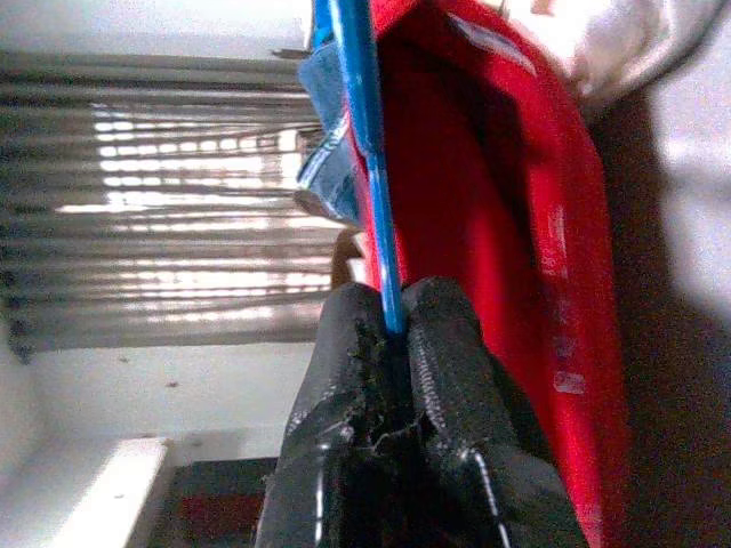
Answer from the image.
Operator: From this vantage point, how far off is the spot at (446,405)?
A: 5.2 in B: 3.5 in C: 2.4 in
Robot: C
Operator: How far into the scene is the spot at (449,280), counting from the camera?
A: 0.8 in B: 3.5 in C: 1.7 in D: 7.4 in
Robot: B
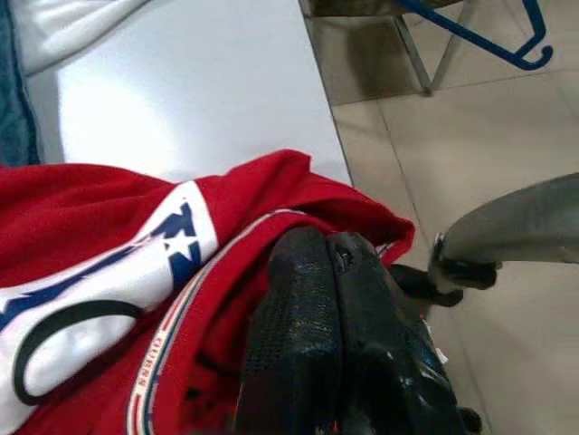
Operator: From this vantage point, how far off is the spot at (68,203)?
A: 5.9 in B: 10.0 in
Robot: A
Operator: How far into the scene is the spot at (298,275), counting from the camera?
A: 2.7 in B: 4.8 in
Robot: A
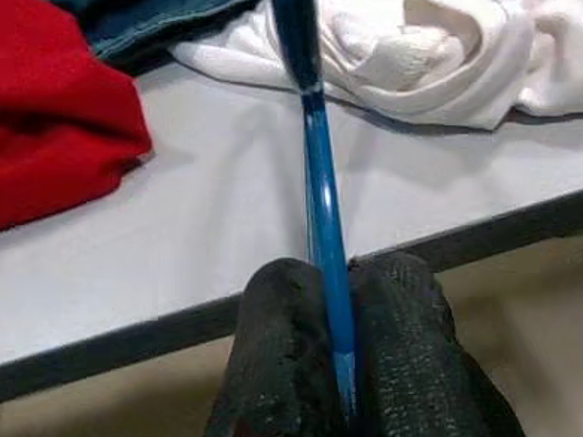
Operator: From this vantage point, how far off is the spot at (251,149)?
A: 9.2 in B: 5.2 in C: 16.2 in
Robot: A
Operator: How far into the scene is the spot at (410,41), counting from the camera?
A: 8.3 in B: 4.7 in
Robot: A
